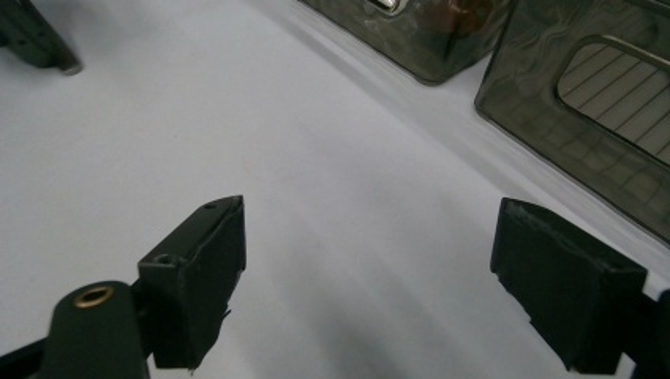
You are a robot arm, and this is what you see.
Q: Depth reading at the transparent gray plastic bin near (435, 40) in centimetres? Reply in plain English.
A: Somewhere near 18.0 centimetres.
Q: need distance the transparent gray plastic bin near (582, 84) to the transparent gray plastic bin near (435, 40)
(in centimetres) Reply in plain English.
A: It's about 9.4 centimetres.
